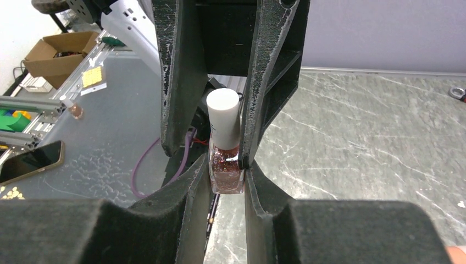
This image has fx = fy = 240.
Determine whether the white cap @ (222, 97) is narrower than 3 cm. yep
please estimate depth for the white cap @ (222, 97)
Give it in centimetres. approximately 11.3 cm
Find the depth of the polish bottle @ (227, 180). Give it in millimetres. approximately 134 mm
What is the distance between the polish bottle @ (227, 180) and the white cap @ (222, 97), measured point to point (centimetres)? approximately 4.8 cm
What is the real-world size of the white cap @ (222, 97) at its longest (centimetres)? approximately 3.2 cm
